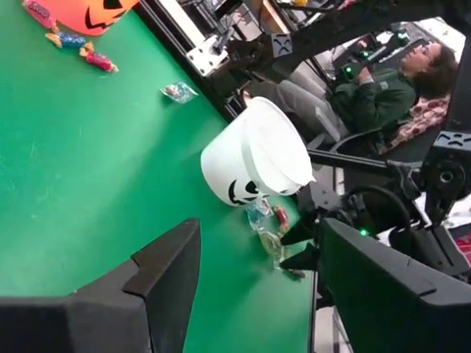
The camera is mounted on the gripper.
In the end effector's frame, the orange bucket at x=88, y=16's up/down displacement from the approach line is 11.2 cm up.
To be in line with the orange bucket at x=88, y=16, the fingertips should slide 19.4 cm left.
Distance from the claw tips to the white bucket at x=256, y=166 is estimated at 30.7 cm.
